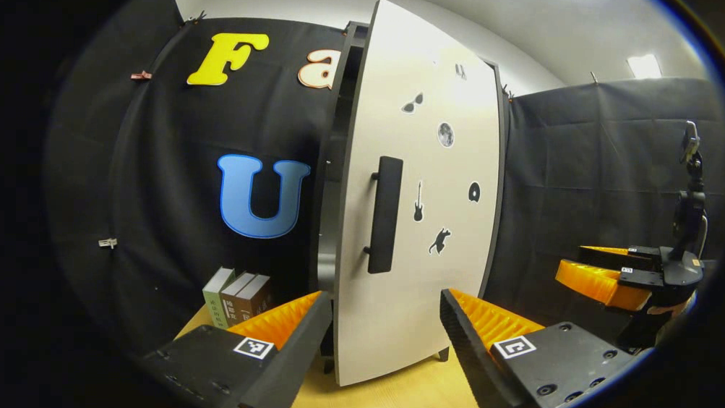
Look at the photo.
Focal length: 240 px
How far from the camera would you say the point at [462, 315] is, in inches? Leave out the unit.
4.2
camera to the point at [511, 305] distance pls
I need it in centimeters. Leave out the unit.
104.2
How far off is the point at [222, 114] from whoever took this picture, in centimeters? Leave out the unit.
67.1
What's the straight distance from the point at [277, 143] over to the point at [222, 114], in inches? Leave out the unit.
10.1
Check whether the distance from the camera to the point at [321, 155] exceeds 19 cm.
Yes
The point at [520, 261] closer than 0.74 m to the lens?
No
